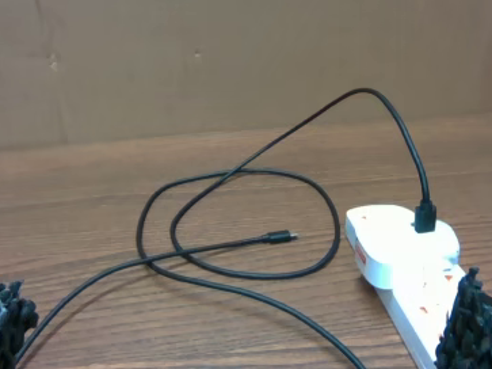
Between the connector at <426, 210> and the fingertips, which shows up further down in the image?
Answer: the fingertips
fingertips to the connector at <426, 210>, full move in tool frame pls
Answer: right: 13.1 centimeters, down: 9.7 centimeters and forward: 19.1 centimeters
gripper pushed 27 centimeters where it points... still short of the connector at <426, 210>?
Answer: no
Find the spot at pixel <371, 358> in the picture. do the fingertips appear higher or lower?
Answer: higher
